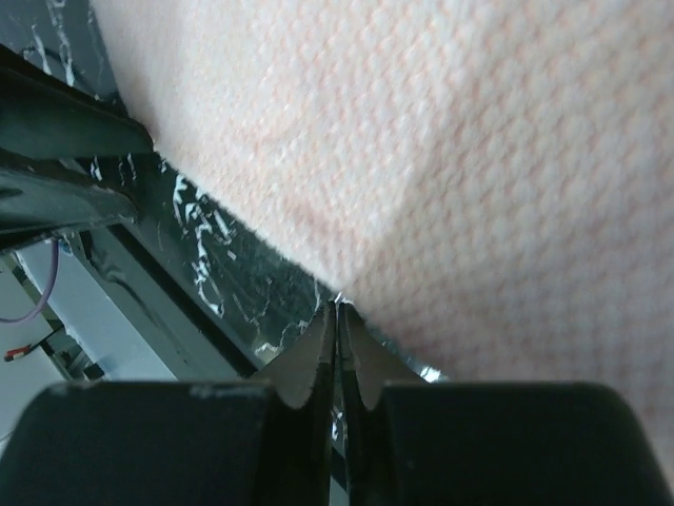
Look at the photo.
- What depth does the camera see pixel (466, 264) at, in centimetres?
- Its depth is about 10.1 cm.
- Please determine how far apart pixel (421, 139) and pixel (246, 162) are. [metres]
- 0.078 m
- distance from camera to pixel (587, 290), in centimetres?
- Close to 8.8 cm.
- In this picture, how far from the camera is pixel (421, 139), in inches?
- I'd say 3.7 in.
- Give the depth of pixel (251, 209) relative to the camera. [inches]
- I'd estimate 6.2 in.
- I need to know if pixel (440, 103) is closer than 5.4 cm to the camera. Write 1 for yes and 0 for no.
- 0
